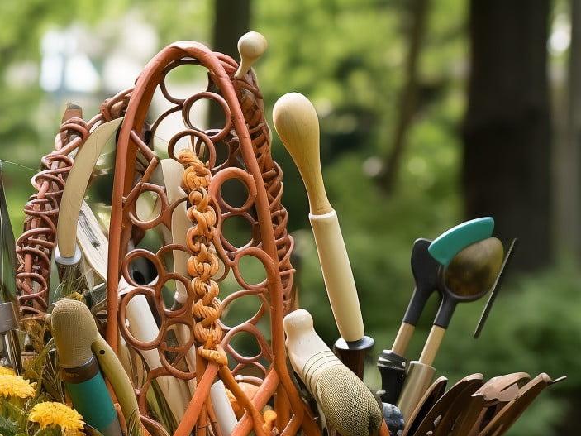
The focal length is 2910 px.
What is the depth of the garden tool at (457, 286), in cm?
225.4
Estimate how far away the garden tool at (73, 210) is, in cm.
213.8
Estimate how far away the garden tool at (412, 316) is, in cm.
224.7
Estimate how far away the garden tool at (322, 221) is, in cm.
214.6
